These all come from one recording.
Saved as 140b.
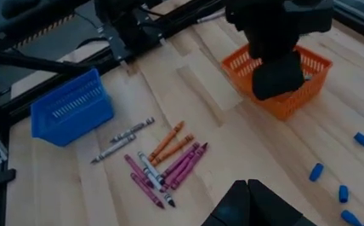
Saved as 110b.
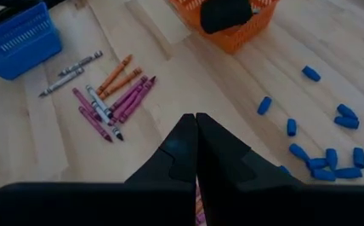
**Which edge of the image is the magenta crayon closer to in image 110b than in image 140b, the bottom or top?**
Top

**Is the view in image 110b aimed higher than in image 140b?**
No

